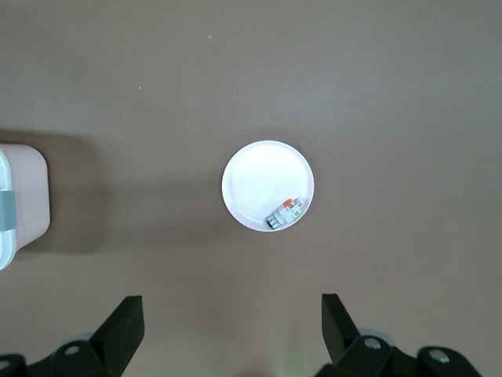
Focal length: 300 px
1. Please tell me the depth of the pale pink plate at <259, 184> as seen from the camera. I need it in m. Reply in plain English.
The pale pink plate at <259, 184> has a depth from the camera of 0.620 m.
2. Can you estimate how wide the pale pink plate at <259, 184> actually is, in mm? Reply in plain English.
The estimated width of the pale pink plate at <259, 184> is 187 mm.
